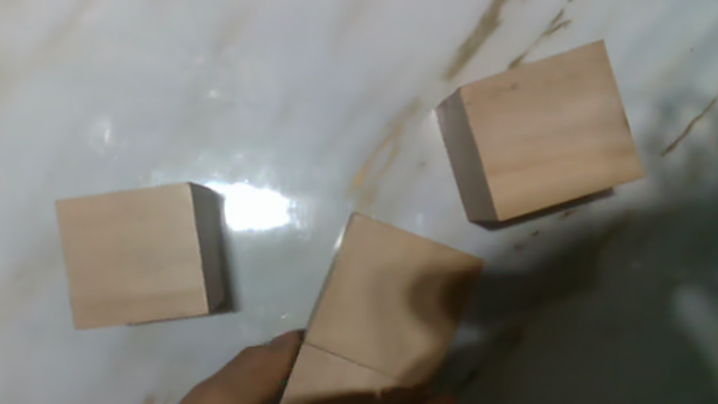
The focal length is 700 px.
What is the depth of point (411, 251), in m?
0.298
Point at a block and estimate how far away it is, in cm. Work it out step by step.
Position in the image: (539, 141)
Edges: (516, 69), (558, 203)
Size in the image = √((558 - 516)² + (203 - 69)²) = 140 px
Real size ≈ 5.8 cm
Distance = focal length · real size / size in the image = 700 · 5.8 / 140 = 29.0 cm
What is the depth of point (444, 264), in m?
0.298
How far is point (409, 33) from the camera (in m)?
0.350
